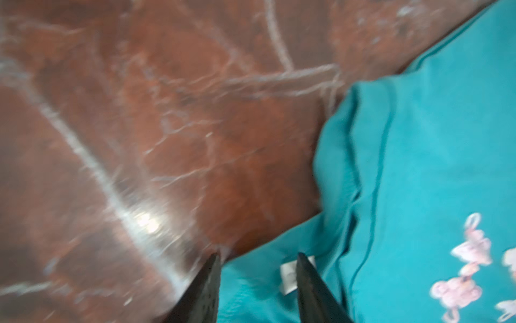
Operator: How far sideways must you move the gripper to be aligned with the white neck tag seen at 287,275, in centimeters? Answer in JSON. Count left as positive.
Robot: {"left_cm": -1.8}
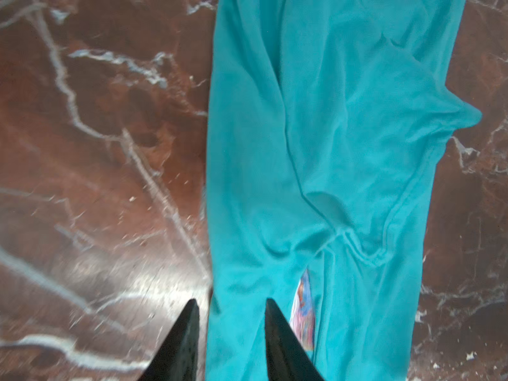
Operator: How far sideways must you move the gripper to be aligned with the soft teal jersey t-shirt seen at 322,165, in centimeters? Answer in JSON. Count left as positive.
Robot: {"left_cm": -7.0}
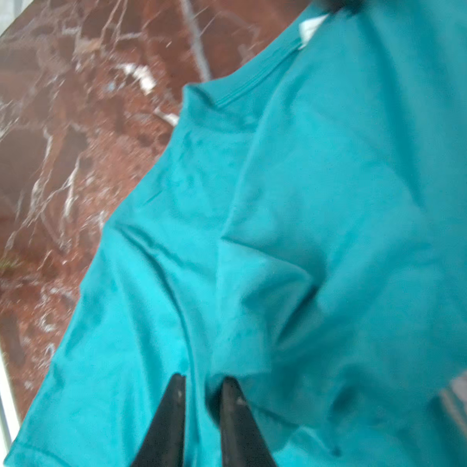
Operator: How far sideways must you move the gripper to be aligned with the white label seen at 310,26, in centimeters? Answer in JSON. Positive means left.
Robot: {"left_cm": -8.0}
